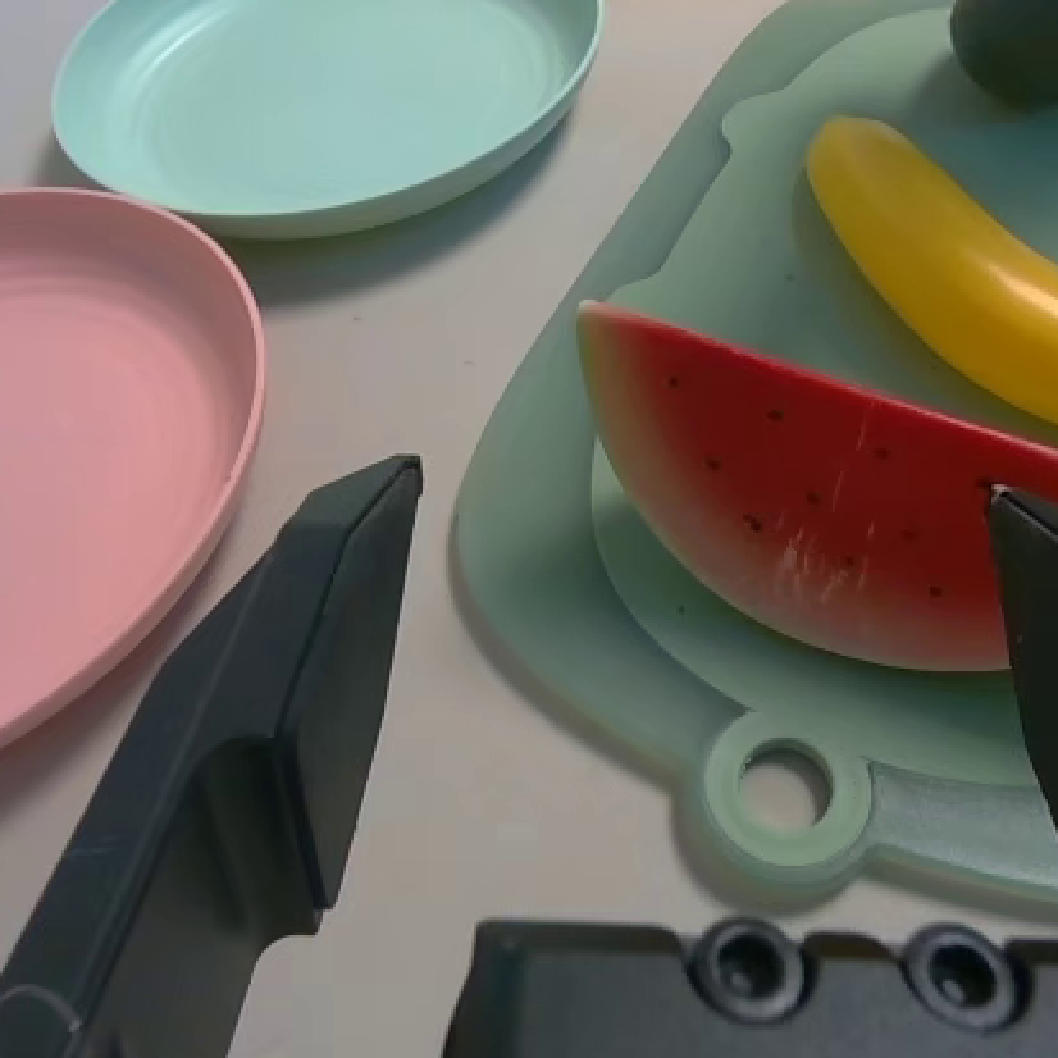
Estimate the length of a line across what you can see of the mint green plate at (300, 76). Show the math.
Real size ≈ 18.1 cm
Edge pixels: (55, 126), (600, 17)
Size in the image = √((600 - 55)² + (126 - 17)²) = 556 px
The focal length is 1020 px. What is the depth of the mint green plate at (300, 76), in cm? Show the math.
Distance = focal length · real size / size in the image = 1020 · 18.1 / 556 = 33.2 cm
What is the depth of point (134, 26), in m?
0.367
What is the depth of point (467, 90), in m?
0.351
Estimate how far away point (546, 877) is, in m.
0.193
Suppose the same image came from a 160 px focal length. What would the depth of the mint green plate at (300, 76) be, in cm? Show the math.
Distance = focal length · real size / size in the image = 160 · 18.1 / 556 = 5.2 cm
